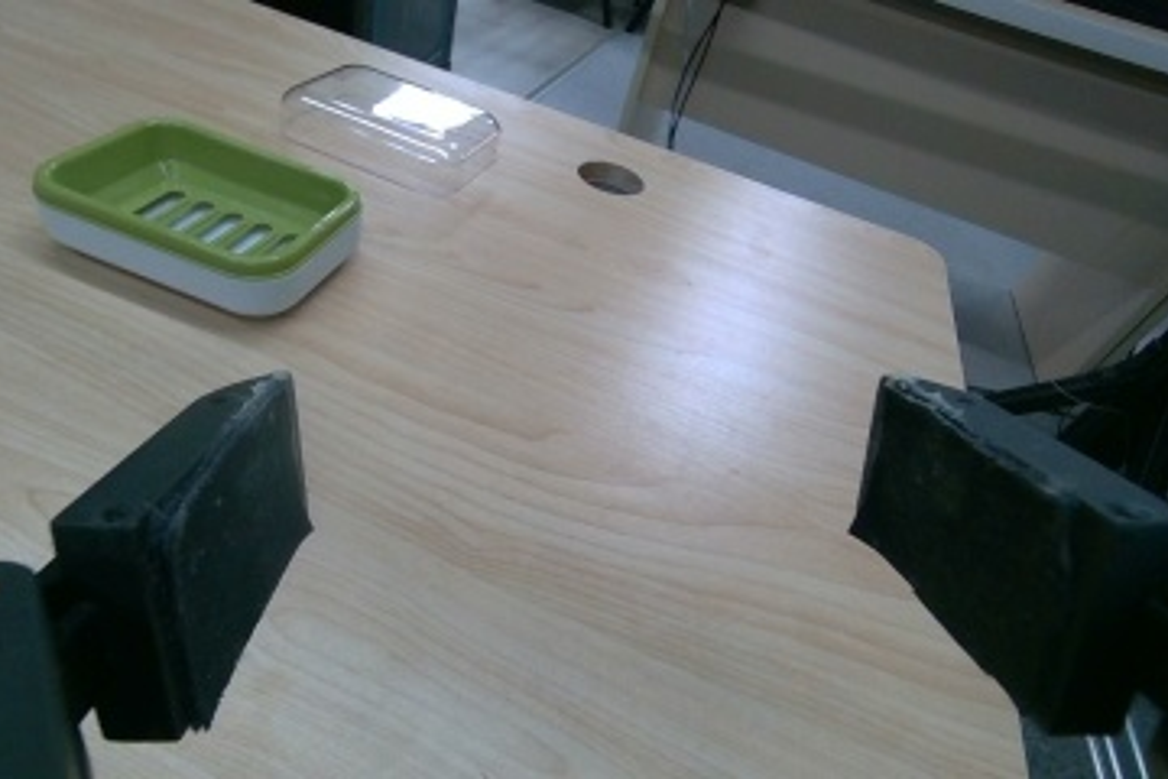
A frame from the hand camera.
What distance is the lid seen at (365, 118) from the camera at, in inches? 17 inches.
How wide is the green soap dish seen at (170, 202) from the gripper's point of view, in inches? 5 inches.
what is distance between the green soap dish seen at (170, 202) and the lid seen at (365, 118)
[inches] 5 inches.
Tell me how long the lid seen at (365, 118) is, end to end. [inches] 5 inches.
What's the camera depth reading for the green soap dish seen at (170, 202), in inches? 14 inches.
